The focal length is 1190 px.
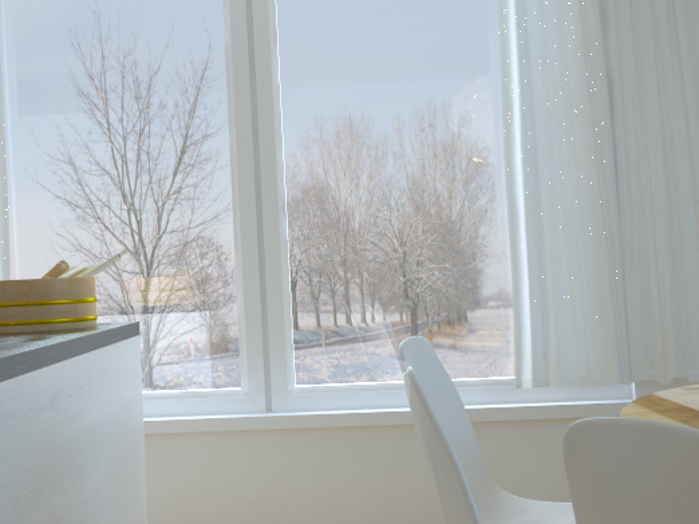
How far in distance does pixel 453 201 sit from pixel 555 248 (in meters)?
0.44

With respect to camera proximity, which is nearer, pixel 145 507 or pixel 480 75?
pixel 145 507

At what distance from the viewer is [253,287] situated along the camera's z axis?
4.60 meters

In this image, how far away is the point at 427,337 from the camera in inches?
183

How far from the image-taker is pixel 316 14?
4650 millimetres

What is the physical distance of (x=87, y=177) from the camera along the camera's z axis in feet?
15.2

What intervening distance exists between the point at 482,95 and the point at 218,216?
3.71 ft

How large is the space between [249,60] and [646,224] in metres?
1.62

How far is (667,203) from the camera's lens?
4492mm

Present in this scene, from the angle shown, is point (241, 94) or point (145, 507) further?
point (241, 94)

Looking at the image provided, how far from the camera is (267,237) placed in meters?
4.60

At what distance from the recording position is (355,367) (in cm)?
464

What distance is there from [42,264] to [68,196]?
0.95 ft

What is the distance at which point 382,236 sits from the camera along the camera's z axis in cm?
465

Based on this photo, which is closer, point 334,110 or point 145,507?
point 145,507

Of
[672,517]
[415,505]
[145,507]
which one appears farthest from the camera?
[415,505]

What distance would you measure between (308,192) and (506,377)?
1034 mm

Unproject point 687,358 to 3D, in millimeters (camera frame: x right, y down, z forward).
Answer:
(1218, 343, 4493)

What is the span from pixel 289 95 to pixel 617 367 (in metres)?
1.59

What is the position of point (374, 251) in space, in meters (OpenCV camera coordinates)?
(0.09, -0.04, 4.65)

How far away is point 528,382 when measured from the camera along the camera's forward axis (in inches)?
176

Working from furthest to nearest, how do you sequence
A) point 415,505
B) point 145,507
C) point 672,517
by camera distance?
point 415,505, point 145,507, point 672,517

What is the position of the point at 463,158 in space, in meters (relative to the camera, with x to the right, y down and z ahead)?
(0.44, -0.40, 4.66)
